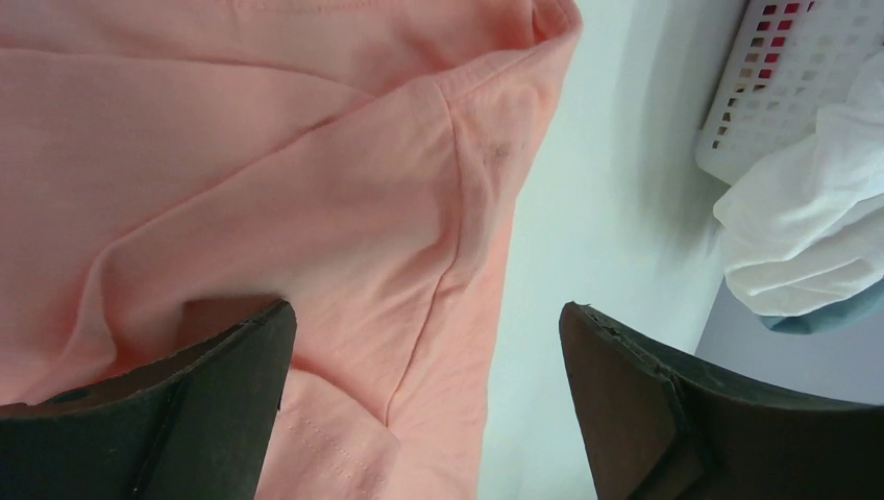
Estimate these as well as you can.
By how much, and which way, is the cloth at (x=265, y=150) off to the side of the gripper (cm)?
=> left 5
